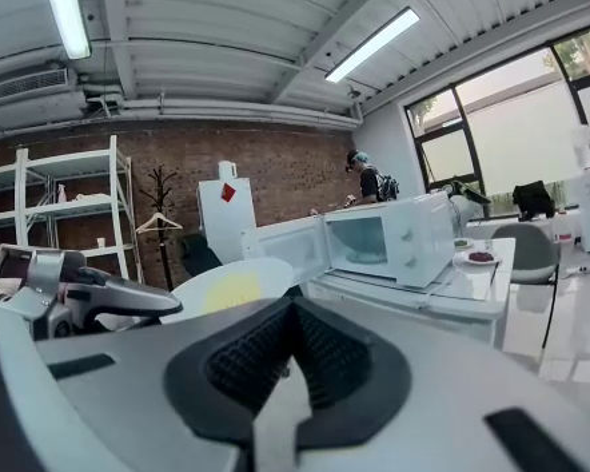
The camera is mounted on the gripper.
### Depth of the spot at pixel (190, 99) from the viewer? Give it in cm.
174.4 centimeters.

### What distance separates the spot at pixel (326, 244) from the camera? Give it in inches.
32.6 inches.

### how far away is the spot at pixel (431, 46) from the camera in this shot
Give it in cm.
155.7 centimeters.

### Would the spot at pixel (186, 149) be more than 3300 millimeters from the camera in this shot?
No.

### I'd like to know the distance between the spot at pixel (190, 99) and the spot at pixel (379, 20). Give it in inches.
87.9 inches.

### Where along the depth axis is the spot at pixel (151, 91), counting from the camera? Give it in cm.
172.1 centimeters.

